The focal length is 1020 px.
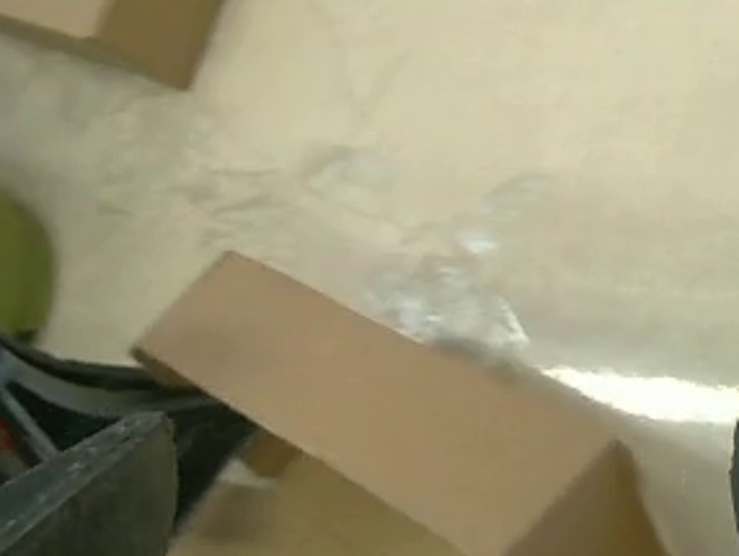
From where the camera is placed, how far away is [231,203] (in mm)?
507

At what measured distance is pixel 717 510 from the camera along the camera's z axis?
0.328m

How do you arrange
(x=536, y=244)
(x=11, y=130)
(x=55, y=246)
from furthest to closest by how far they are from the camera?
(x=11, y=130), (x=55, y=246), (x=536, y=244)

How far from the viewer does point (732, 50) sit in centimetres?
36.6

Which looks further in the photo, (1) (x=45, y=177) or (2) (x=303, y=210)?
(1) (x=45, y=177)

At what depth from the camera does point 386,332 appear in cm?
31.0

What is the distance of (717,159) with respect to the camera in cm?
35.9

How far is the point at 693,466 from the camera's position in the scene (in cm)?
33.6

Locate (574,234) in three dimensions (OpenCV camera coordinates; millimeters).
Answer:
(79, -17, 387)

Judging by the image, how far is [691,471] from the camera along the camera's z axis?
13.24 inches

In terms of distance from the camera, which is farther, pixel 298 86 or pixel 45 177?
pixel 45 177

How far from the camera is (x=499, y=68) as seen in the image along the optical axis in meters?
0.429

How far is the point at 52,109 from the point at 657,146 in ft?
1.262

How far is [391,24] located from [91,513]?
0.384 metres

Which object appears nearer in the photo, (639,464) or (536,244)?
(639,464)

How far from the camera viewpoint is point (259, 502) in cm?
41.9

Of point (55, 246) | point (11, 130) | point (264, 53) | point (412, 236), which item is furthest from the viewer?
point (11, 130)

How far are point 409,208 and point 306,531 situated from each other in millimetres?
141

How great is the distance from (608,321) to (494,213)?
7.0 centimetres

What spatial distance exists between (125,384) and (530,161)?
178 mm

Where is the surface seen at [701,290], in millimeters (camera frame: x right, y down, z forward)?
(117, 5, 351)

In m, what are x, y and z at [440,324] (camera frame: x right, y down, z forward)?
(0.029, 0.019, 0.414)

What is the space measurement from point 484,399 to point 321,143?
0.761ft
